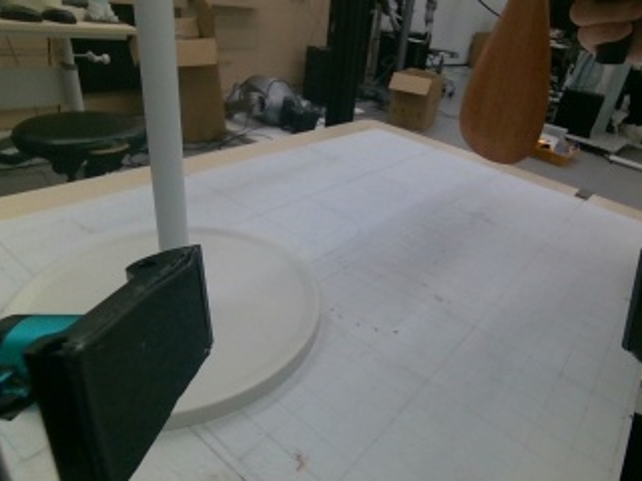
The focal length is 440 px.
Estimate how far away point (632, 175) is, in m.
3.057
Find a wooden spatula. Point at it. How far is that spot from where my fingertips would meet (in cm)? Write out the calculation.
Where the fingertips would meet: at (410, 269), depth ≈ 11.4 cm
Wooden spatula: at (504, 105), depth ≈ 29.4 cm
Forward = object depth - fingertip depth = 29.4 - 11.4 = 18.0 cm
Right of the fingertips ≈ 7.9 cm
Down from the fingertips ≈ -9.9 cm
Total distance = √(forward² + right² + down²) = √(18.0² + 7.9² + (-9.9)²) = 22.0 cm
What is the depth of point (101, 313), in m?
0.061
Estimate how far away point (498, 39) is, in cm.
28.1
